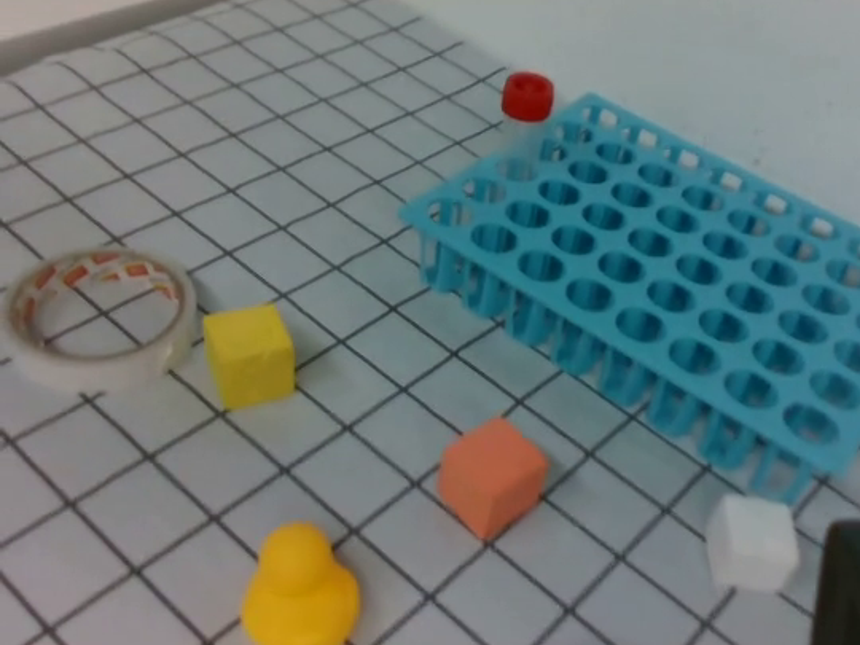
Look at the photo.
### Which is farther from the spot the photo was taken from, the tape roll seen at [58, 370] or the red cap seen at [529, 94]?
red cap

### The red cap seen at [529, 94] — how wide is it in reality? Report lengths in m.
0.031

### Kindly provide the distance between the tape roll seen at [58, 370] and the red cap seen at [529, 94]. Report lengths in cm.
30.4

